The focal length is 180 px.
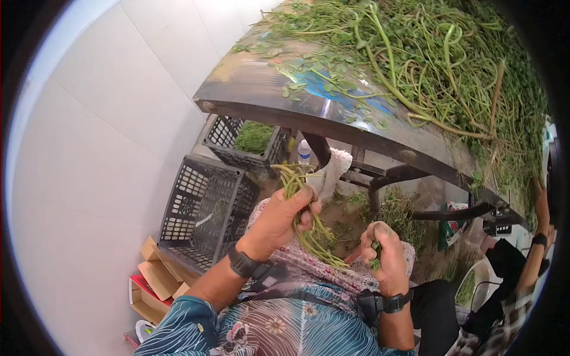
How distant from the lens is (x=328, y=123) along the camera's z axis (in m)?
0.235

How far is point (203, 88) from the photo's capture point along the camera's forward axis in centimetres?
27.5

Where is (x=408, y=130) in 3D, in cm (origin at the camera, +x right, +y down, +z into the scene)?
(18.0, -7.7, 21.2)

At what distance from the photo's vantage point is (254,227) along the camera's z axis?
26.2cm

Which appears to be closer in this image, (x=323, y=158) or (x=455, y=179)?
(x=455, y=179)

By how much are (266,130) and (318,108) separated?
2.675 feet

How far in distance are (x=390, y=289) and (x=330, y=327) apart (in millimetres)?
128

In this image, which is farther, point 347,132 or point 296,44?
point 296,44

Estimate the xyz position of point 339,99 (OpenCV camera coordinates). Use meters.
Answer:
(0.079, -0.122, 0.236)

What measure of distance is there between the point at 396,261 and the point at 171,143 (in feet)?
3.992

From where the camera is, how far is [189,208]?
2.963 ft

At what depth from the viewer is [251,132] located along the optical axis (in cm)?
102.0

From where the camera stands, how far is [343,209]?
89.8cm

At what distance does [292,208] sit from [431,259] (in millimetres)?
1123

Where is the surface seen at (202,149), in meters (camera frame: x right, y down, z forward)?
(-0.544, -0.225, 1.119)

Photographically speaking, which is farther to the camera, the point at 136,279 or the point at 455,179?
the point at 136,279

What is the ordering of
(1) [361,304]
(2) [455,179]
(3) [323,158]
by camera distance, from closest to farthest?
(2) [455,179]
(1) [361,304]
(3) [323,158]

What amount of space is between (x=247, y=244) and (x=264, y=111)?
0.201 metres

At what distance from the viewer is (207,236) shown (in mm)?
952

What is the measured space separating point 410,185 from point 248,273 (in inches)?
41.43

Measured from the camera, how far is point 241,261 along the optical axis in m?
0.253

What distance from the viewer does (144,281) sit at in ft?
2.275

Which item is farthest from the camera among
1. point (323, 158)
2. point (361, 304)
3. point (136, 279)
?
point (136, 279)
